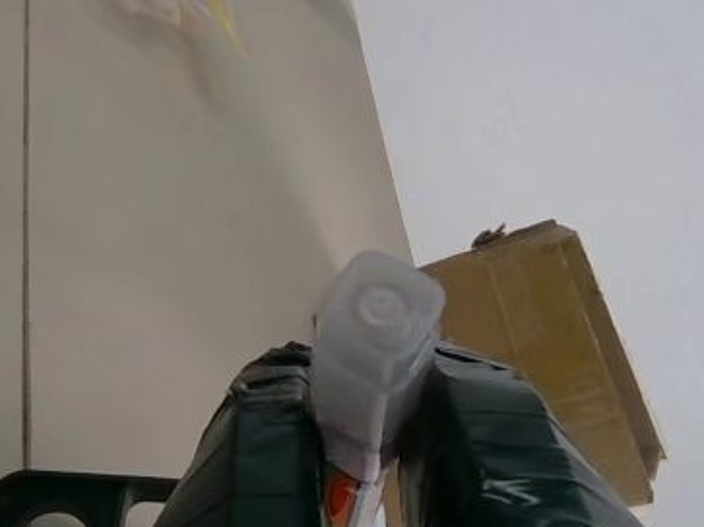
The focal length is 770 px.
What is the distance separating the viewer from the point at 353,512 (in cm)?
9.0

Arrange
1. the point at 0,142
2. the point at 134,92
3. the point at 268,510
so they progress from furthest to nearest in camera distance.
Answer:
the point at 134,92 > the point at 0,142 > the point at 268,510

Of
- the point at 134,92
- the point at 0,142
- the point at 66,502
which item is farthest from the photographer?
the point at 134,92

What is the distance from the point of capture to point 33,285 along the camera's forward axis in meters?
0.228

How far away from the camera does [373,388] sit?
75mm

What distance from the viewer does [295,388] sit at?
0.078 m

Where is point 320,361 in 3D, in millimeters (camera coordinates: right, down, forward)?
(-3, 10, 78)

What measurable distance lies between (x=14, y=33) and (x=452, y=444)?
0.262 meters

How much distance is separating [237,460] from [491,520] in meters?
0.022

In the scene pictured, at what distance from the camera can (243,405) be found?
2.89 inches

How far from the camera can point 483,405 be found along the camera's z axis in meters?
0.073

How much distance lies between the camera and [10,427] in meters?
0.200

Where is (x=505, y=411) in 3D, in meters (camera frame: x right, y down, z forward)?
(0.014, 0.014, 0.072)

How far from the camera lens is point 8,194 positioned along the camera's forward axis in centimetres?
23.4

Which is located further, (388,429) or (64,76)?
(64,76)

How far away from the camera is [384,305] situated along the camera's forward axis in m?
0.077

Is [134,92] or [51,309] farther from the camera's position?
[134,92]

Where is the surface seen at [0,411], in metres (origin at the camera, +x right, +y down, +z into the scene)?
(-0.096, 0.041, 0.199)

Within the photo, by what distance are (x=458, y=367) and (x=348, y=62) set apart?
28.94 inches

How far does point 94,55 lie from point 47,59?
0.103 ft

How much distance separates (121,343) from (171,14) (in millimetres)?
184

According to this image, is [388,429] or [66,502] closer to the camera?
[388,429]

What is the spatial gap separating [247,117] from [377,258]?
0.370m
